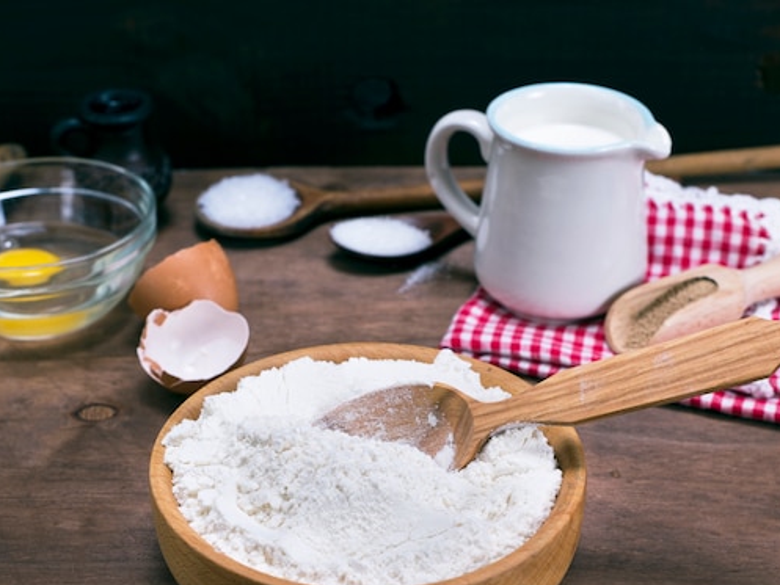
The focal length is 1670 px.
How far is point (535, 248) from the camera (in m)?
0.753
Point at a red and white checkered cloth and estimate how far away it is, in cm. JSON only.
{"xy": [733, 247], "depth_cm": 81.4}
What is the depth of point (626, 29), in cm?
92.3
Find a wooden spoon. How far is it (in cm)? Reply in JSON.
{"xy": [427, 199], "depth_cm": 87.3}
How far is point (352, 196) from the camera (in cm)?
88.0
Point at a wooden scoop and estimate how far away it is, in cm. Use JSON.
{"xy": [597, 386], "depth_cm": 62.9}
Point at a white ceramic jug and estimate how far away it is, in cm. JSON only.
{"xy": [554, 196], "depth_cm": 73.7}
